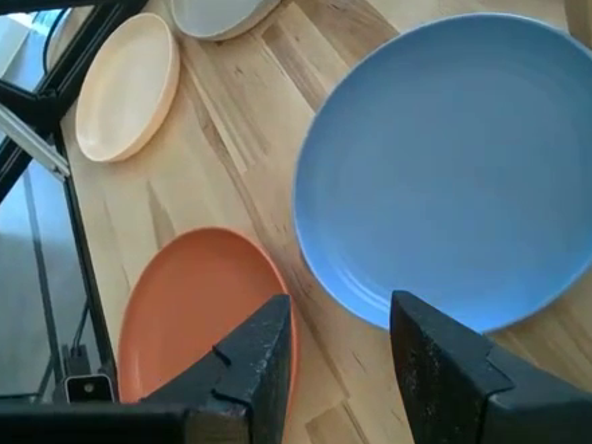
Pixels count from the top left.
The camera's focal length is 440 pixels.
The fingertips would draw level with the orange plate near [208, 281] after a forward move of 245 millimeters.
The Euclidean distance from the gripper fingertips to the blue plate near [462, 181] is 199 millimeters.
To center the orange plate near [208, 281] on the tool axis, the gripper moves 90 millimeters to the left and 112 millimeters down.
